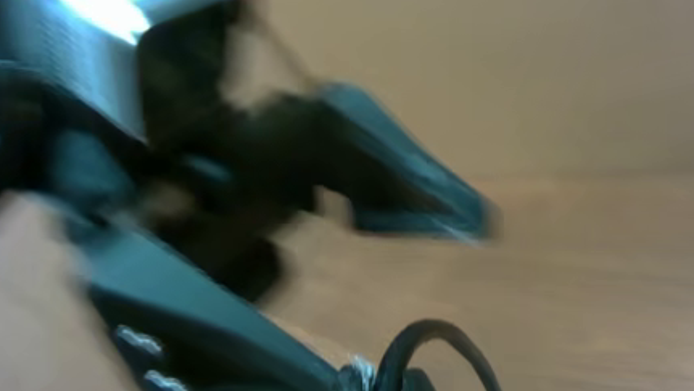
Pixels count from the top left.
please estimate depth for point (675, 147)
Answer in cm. It's about 60.3cm away.
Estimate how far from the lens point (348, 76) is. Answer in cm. Roughly 96.7cm.
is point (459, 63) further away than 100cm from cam no
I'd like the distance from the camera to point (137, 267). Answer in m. Around 0.142m.
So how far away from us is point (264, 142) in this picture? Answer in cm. It's 19.1cm away.
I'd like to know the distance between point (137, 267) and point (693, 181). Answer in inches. Close to 26.0in.
